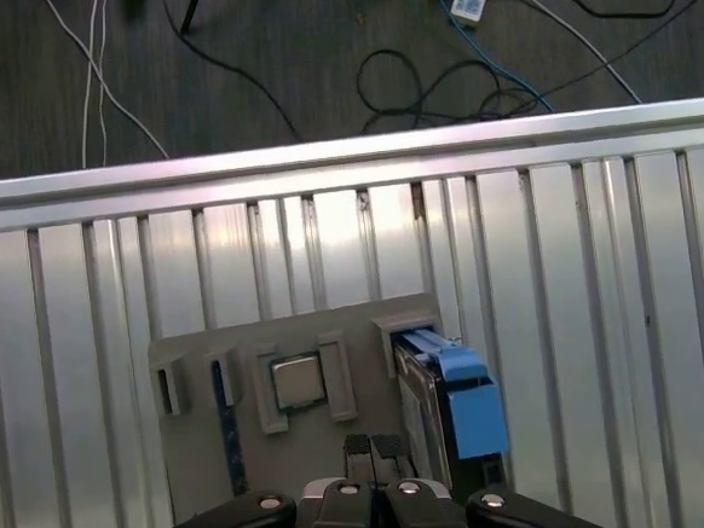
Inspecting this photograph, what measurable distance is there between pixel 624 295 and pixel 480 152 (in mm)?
150

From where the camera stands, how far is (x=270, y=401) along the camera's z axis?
32.5cm

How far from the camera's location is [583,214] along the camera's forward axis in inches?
14.29

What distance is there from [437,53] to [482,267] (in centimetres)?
102.2

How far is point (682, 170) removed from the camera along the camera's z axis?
36.8 centimetres

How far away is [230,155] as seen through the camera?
1.139 ft

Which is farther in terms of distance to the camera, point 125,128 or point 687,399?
point 125,128

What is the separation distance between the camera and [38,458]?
0.333m

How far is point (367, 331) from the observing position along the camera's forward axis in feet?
1.107

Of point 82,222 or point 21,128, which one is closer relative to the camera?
point 82,222

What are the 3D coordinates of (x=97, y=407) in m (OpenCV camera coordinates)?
(-0.183, 0.104, 0.336)

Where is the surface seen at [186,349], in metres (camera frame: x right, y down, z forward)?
(-0.116, 0.060, 0.332)

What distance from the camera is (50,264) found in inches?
13.36

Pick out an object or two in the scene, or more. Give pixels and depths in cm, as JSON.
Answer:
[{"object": "disk", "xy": [445, 394], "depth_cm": 19.1}]

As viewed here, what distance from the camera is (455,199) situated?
0.354 metres

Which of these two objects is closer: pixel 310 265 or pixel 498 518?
pixel 498 518

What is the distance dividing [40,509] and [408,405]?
0.277 meters

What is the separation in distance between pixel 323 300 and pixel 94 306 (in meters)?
0.166
